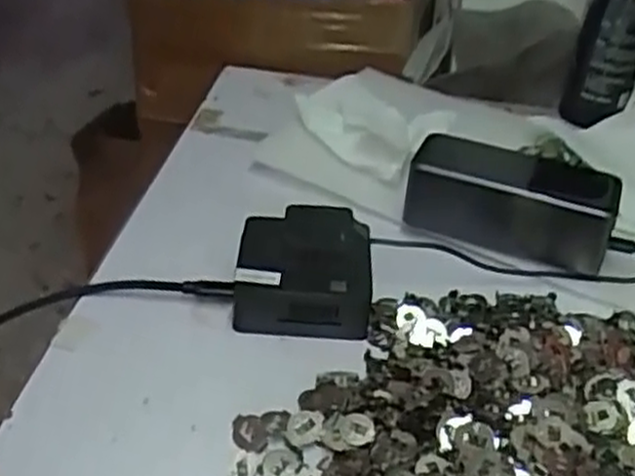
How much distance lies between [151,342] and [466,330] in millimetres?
175

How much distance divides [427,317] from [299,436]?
0.11m

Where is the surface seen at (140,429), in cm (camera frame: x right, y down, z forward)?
(-8.6, 9.3, 38.3)

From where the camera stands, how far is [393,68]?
731 millimetres

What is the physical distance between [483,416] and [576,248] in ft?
0.55

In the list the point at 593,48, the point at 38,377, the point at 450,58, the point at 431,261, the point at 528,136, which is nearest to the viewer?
the point at 38,377

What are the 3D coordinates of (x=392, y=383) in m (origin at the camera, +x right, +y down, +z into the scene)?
(0.038, 0.074, 0.397)

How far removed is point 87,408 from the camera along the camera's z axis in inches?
15.48

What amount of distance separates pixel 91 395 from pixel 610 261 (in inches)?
12.59

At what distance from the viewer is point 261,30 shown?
731 mm

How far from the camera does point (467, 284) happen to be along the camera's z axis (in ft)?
1.62

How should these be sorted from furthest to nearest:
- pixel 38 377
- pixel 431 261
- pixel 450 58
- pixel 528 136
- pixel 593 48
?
pixel 450 58 > pixel 593 48 > pixel 528 136 > pixel 431 261 > pixel 38 377

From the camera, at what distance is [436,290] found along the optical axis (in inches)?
19.82

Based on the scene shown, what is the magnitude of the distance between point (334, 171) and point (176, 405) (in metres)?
0.24

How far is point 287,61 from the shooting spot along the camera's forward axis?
0.76 m

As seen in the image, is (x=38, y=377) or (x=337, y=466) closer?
(x=337, y=466)

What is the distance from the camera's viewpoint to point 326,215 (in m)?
0.48

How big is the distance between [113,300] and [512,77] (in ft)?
1.41

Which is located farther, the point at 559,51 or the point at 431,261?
the point at 559,51

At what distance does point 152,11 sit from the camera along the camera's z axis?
0.76 metres

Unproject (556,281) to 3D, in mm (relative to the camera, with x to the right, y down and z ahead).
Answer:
(151, 27, 491)

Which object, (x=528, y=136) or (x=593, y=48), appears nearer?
(x=528, y=136)

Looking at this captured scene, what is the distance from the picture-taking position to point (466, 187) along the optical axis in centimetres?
49.2
